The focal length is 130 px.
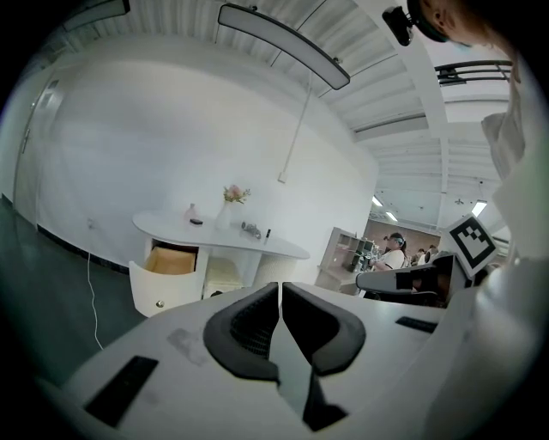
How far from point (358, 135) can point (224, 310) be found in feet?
8.107

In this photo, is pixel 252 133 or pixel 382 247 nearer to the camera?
pixel 252 133

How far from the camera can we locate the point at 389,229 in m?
4.326

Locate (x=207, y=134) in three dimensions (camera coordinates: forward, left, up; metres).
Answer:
(0.902, 0.593, 0.714)

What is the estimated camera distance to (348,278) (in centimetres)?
153.4

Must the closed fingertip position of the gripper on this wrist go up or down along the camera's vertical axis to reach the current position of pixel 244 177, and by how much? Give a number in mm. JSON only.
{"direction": "up", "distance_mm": 426}

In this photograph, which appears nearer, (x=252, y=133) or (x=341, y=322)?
(x=341, y=322)

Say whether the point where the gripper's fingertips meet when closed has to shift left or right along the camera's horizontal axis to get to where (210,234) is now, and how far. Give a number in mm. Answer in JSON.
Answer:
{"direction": "left", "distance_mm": 384}

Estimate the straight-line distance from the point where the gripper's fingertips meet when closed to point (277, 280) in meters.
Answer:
0.872

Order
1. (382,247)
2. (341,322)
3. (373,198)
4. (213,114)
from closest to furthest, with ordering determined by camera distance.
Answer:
(341,322)
(213,114)
(373,198)
(382,247)

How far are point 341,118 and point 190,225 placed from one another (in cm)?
228.5

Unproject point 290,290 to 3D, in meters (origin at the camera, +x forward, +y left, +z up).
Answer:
(0.095, -0.010, -0.057)

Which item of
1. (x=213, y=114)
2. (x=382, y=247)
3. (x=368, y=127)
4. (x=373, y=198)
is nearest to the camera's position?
(x=213, y=114)

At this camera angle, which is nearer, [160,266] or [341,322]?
[341,322]

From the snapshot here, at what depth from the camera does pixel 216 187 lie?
1.023 m

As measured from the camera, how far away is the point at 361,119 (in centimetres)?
140.3

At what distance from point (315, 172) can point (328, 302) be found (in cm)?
155.4

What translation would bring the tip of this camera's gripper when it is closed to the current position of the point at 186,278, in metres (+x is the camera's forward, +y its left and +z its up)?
(0.266, 0.326, -0.157)

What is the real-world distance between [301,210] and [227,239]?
946mm

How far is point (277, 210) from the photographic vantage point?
1307mm

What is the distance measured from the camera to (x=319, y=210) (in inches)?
61.44

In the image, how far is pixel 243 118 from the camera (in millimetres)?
997

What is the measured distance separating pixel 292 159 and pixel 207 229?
1.055 m

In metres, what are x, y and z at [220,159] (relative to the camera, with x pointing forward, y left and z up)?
(0.992, 0.487, 0.506)

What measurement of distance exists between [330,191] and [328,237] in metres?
0.631

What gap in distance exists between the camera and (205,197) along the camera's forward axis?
0.996m

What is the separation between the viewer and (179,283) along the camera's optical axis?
35.8cm
